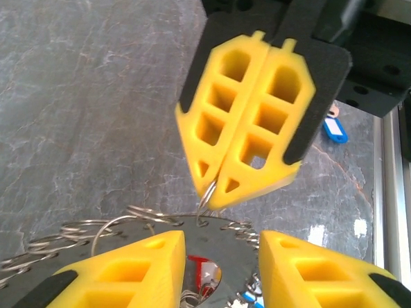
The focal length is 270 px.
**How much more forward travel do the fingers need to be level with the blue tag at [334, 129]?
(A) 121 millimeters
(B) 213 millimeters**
B

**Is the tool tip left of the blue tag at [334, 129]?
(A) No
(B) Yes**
B

